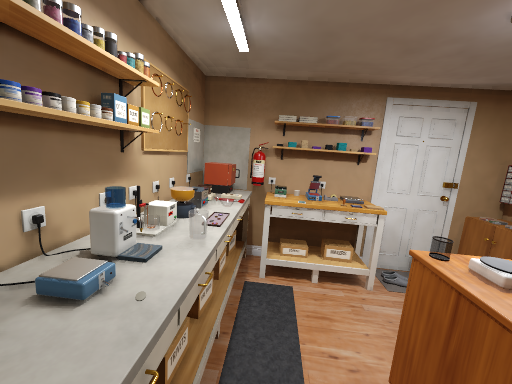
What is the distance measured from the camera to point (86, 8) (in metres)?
1.058

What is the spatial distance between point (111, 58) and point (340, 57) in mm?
1780

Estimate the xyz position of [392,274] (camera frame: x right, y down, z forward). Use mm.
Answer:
(1566, 946, 2656)

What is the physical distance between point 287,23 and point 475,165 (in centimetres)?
267.9

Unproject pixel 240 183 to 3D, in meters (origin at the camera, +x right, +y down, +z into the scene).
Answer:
(-0.195, -0.107, 2.911)

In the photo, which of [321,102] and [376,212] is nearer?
[376,212]

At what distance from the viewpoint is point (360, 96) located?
2.640 meters

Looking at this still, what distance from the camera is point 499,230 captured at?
2282 millimetres

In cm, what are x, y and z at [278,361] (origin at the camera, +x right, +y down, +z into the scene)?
(14.6, 110.0, 150.3)

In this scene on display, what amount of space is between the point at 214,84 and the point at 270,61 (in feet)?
2.783

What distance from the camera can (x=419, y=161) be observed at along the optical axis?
2.686m

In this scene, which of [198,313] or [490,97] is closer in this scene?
[198,313]

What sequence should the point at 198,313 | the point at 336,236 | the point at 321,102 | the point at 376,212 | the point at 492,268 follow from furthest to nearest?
1. the point at 336,236
2. the point at 321,102
3. the point at 376,212
4. the point at 198,313
5. the point at 492,268

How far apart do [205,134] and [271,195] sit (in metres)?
1.114

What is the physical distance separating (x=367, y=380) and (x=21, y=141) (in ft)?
6.948

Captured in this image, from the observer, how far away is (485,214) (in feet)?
8.929

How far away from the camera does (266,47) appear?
1914 millimetres

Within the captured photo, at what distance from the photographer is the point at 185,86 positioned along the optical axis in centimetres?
220.9

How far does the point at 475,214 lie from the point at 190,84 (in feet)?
11.607

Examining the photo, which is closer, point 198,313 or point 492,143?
point 198,313

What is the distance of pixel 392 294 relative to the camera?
2.374 m

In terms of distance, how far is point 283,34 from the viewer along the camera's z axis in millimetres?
1689

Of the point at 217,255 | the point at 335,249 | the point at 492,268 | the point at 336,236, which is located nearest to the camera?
the point at 492,268
